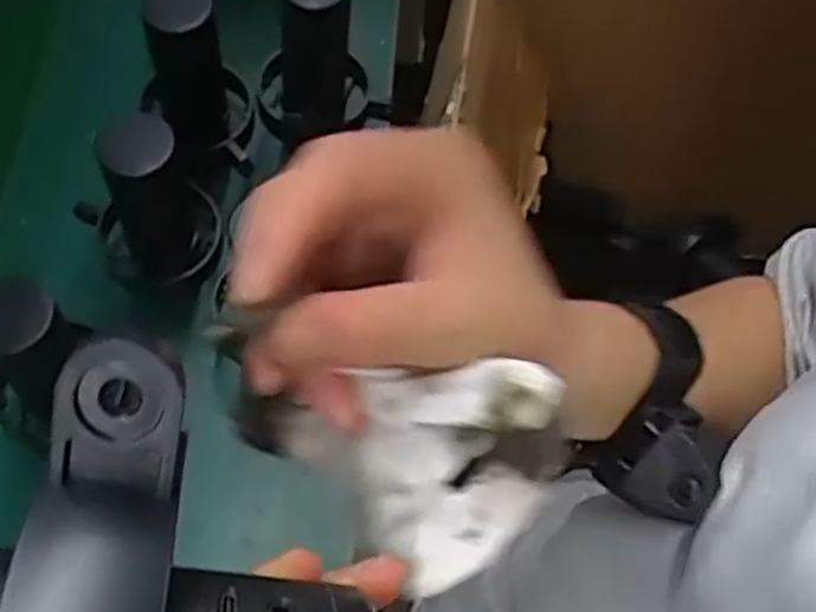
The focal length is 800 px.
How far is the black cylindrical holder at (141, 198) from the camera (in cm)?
58.9
